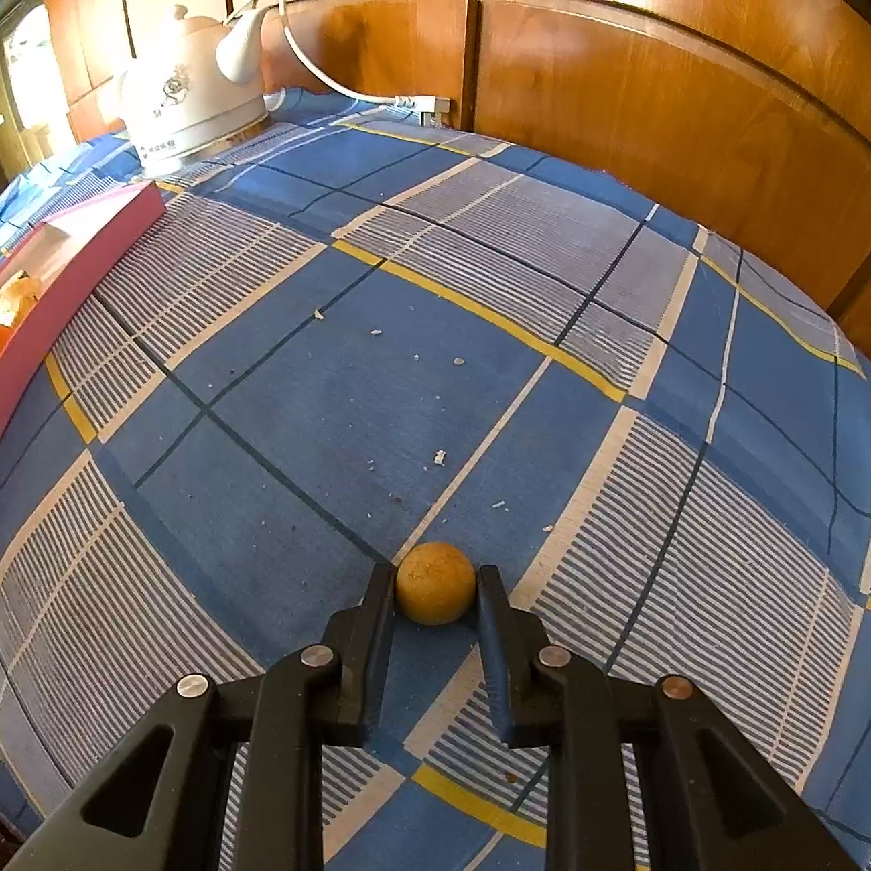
[request] For my lab report, what is the width of the small tan round fruit in mm? Number only.
[reply] 22
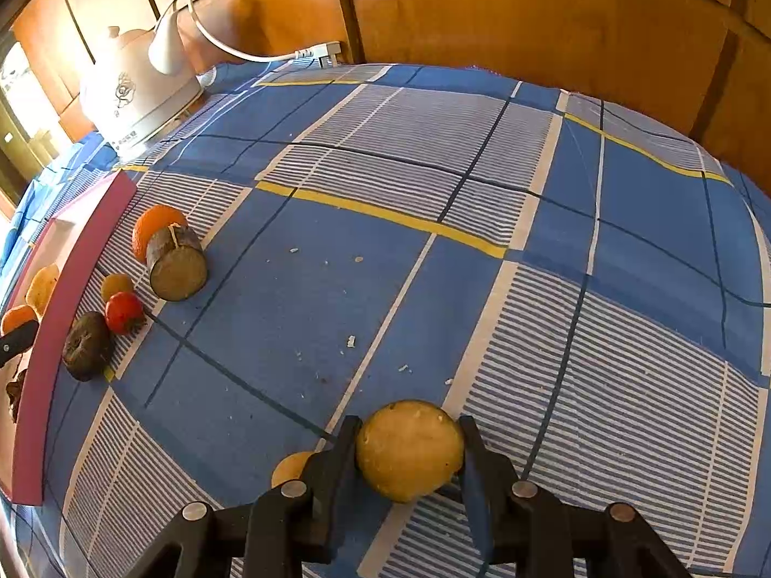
[request] For my lab report, what is the width of the yellow fruit in mm? Number only.
[reply] 35
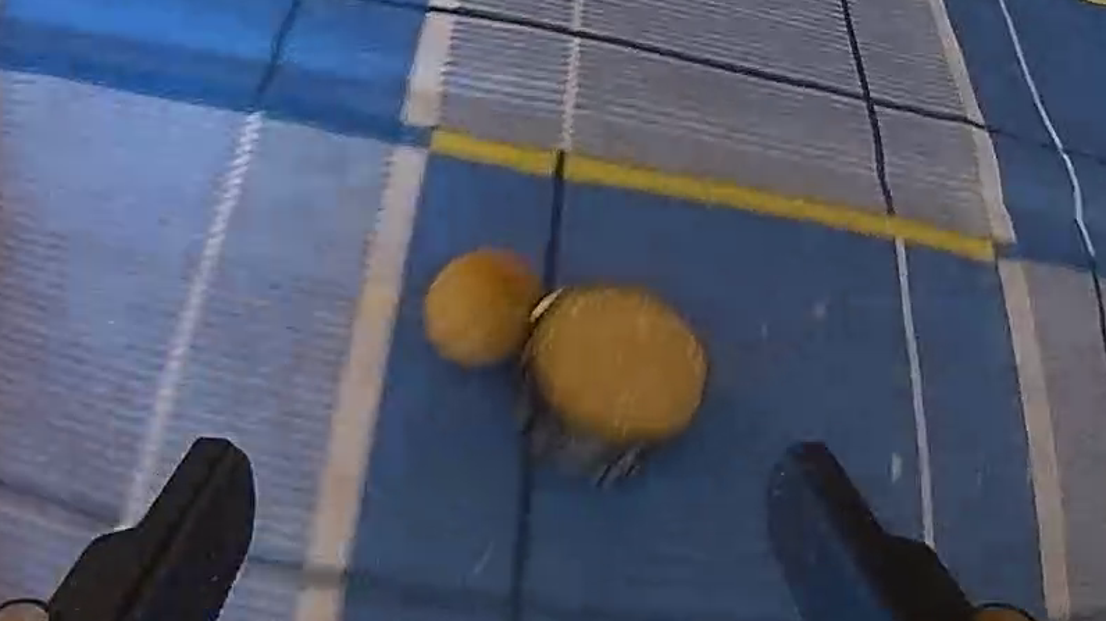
[request] For my lab report, what is the width of the small rounded fruit in mm? Number only.
[reply] 22
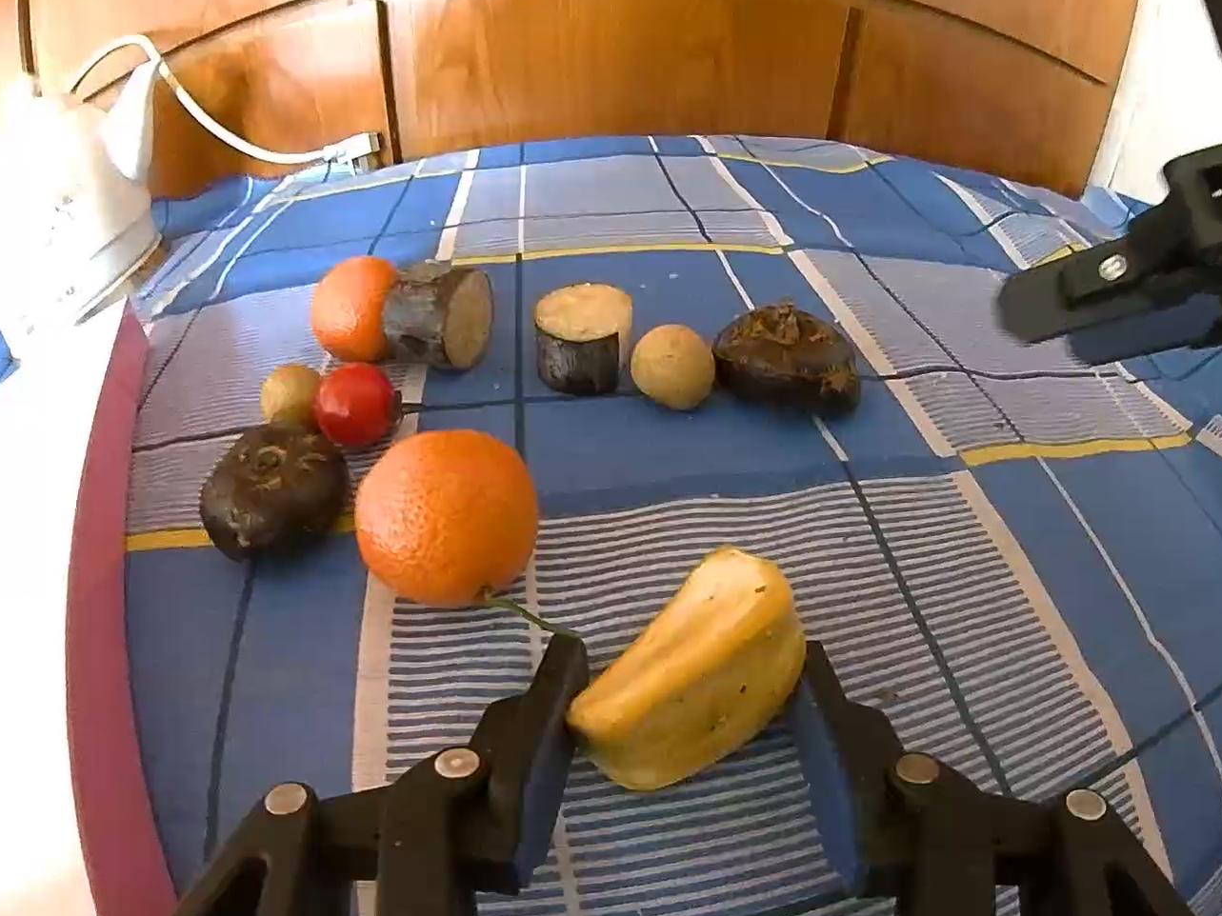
[request] For my lab report, what is the width of the tan ball in mm? Number only.
[reply] 26
